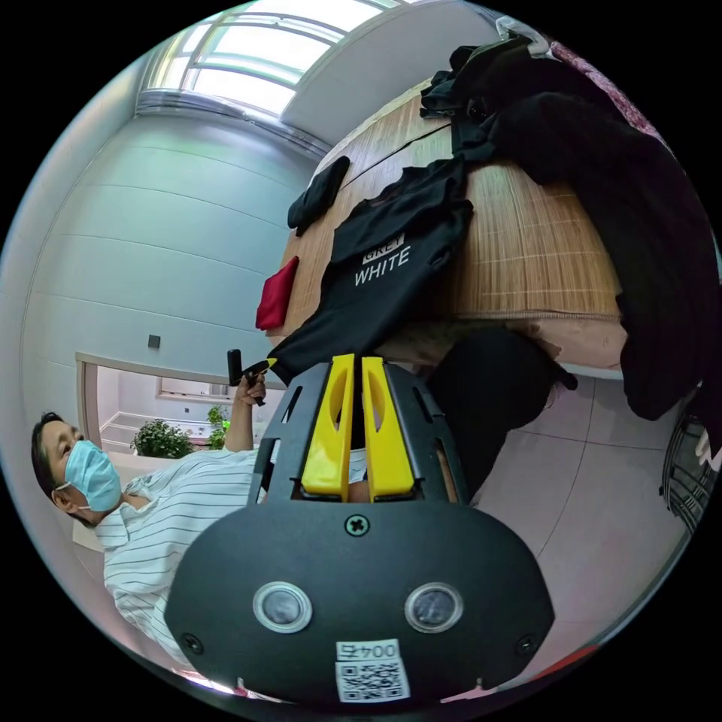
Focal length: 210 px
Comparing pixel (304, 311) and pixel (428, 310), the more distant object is pixel (304, 311).
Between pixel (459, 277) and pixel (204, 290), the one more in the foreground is pixel (459, 277).
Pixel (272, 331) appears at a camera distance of 129 cm.
